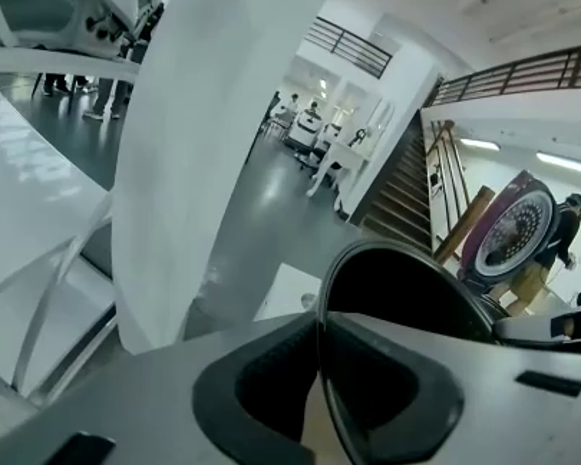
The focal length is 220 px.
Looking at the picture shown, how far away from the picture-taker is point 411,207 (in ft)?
9.62

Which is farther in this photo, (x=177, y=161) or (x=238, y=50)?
(x=177, y=161)

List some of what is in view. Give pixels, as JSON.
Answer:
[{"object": "inner pot", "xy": [405, 292]}]

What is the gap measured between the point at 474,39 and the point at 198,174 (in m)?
7.04

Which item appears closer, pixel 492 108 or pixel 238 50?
pixel 238 50

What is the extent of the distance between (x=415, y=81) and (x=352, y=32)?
381.3cm

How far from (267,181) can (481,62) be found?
20.399 ft

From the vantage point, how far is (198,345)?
7.6 centimetres

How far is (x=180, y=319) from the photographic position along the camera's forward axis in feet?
2.46

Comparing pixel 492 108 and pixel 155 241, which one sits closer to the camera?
pixel 155 241

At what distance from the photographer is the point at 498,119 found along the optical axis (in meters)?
2.13

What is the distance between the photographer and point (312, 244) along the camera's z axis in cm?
184.9

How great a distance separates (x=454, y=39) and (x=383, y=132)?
186.12 inches

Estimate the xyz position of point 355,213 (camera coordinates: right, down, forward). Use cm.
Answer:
(74.1, -21.8, 239.8)

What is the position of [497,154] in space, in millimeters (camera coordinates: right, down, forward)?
(3994, -1446, 2916)

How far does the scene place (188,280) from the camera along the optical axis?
67.2 centimetres

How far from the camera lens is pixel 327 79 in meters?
4.55

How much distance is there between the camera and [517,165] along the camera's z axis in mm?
2448
